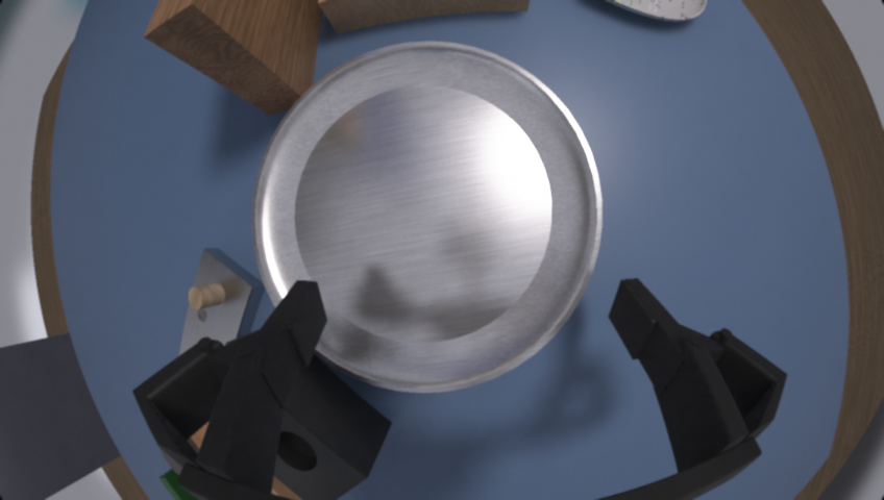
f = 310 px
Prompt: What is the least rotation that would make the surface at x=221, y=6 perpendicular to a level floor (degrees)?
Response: 0 degrees.

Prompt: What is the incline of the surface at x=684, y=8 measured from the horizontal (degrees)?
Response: 20 degrees.

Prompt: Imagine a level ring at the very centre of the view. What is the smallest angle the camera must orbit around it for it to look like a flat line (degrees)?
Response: 85 degrees.

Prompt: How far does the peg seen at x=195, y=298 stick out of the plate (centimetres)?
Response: 1.7cm.

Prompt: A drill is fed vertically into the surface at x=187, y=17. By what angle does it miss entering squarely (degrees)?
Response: 90 degrees.

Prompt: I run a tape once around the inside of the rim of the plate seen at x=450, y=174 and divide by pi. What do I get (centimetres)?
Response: 15.5cm.

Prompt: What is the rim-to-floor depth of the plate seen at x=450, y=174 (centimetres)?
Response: 0.9cm.

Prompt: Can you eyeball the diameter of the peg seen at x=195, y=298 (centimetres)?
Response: 1.1cm.

